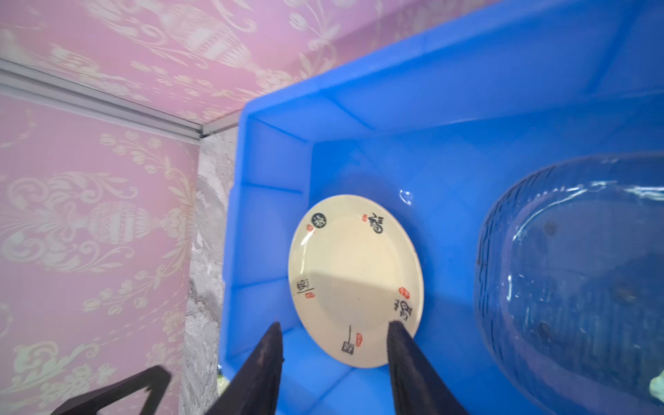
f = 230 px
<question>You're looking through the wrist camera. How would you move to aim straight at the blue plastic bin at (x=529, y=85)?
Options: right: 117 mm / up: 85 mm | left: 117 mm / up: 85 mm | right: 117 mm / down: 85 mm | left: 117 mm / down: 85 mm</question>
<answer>right: 117 mm / up: 85 mm</answer>
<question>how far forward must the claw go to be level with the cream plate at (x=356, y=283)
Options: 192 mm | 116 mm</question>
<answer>116 mm</answer>
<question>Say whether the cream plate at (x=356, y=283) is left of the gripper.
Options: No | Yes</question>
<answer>No</answer>
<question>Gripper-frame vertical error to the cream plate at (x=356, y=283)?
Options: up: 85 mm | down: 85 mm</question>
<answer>down: 85 mm</answer>
